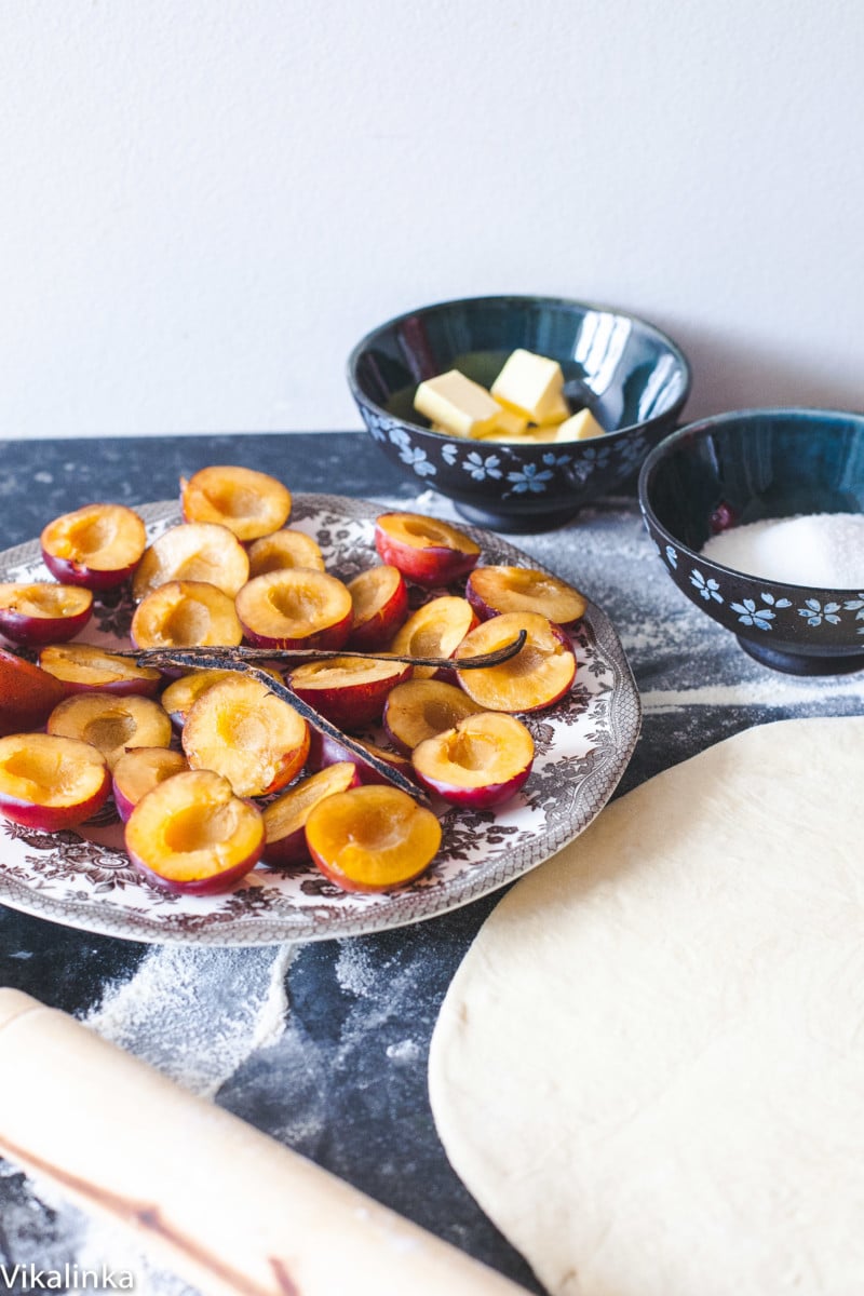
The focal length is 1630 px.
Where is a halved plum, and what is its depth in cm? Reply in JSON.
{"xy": [194, 834], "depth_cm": 46.5}
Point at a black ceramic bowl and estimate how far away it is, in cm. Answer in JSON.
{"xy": [481, 351], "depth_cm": 66.6}
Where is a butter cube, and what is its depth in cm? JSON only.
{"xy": [456, 404], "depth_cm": 62.7}
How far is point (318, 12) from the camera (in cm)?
59.4
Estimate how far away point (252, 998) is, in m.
0.464
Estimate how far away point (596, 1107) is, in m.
0.436
